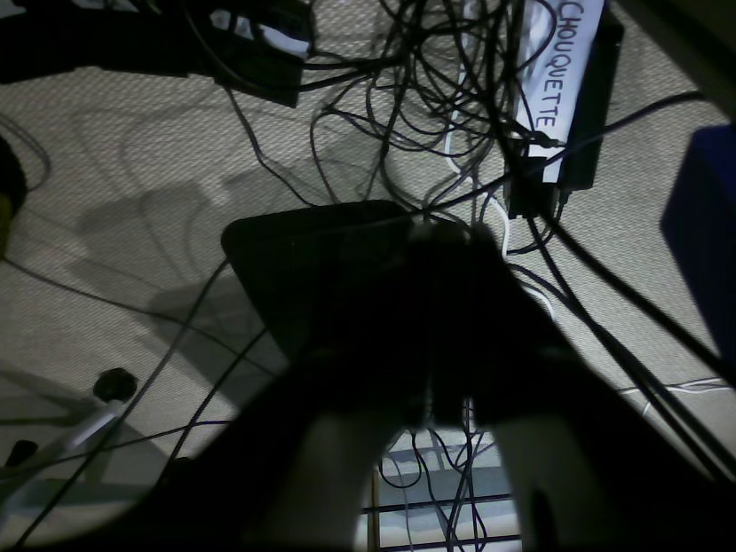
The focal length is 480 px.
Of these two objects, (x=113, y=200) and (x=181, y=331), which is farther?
(x=181, y=331)

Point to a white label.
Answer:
[561, 58]

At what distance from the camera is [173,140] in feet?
1.626

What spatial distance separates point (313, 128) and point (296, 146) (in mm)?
27

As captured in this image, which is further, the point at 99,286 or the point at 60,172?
the point at 99,286

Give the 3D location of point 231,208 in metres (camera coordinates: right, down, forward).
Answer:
(-0.139, -0.071, 0.542)

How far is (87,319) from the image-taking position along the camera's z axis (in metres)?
0.681

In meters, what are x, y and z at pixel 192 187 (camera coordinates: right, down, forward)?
(-0.173, -0.089, 0.529)

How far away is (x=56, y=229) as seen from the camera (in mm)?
586

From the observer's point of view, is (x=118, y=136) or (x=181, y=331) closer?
(x=118, y=136)

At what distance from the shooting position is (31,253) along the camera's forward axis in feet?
2.007

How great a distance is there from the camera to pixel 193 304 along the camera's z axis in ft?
2.127

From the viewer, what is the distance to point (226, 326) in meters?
0.669

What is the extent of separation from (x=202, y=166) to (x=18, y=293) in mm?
322

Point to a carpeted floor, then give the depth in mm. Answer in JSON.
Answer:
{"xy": [142, 193], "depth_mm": 541}

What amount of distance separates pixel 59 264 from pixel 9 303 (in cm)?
10.9

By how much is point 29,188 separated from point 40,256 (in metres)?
0.099

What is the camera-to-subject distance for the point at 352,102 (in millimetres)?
450

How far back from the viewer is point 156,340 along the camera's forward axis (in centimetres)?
69.9
